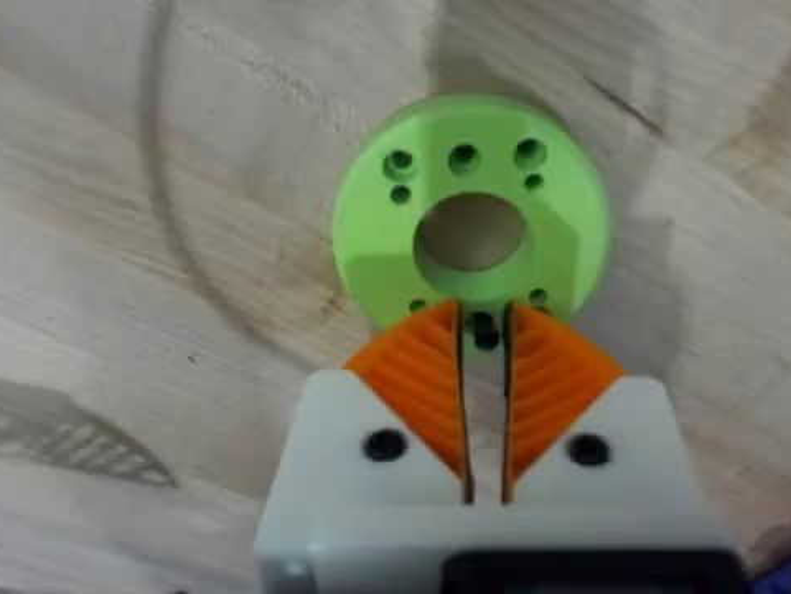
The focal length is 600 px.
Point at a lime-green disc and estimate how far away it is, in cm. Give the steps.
Position in the image: (462, 146)
Edges: (335, 215), (605, 203)
Apparent size = sqrt((605 - 335)^2 + (215 - 203)^2) = 270 px
Real size: about 8.2 cm
Distance from the camera = focal length * real size / apparent size = 600 * 8.2 / 270 = 18.2 cm
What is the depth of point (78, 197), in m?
0.198
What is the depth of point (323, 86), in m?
0.183
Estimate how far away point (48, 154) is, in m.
0.191
